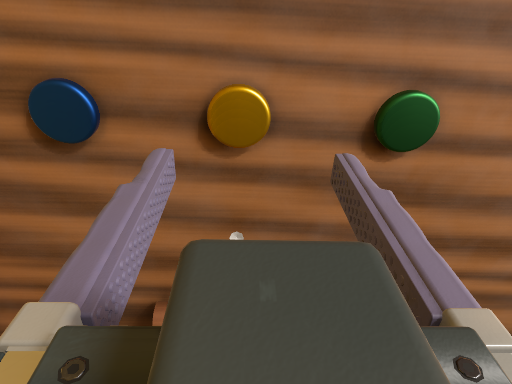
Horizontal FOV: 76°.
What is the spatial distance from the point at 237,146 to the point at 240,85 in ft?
0.162

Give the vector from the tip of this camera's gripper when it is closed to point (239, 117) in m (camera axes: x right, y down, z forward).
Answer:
(-0.012, -0.046, 0.093)

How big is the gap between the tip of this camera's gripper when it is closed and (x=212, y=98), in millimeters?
112

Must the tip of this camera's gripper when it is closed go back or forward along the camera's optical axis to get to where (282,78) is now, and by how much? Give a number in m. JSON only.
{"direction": "forward", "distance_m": 0.087}

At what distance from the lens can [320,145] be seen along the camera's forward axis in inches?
11.22

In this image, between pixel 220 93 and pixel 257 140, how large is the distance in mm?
48

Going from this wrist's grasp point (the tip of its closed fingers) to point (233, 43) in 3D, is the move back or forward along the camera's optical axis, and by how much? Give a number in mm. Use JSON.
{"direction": "forward", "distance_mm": 74}

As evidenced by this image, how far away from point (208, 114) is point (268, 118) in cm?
4.8

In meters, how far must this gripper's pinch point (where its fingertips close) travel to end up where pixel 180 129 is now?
0.130

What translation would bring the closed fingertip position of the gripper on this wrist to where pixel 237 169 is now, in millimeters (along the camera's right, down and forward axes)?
(-16, -7, 127)

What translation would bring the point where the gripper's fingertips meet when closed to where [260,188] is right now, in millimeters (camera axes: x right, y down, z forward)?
(5, 10, 138)

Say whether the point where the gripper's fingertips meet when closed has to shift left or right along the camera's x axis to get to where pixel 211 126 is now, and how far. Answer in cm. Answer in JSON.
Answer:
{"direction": "left", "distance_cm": 3.5}

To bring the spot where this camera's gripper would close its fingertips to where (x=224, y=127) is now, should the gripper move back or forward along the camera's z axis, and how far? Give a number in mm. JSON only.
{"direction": "forward", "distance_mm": 97}

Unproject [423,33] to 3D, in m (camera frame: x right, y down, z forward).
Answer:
(0.124, -0.117, 0.241)

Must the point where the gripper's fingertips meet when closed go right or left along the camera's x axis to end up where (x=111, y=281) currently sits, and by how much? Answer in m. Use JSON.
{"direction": "left", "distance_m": 0.038}

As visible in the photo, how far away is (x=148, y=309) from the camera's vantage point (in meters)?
0.387

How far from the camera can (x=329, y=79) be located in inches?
10.10

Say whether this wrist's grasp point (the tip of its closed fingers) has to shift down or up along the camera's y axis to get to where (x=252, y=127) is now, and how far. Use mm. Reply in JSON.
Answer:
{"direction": "up", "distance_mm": 39}

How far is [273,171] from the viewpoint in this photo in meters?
0.297

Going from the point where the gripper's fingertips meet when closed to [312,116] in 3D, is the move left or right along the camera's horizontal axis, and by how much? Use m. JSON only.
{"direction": "right", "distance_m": 0.048}
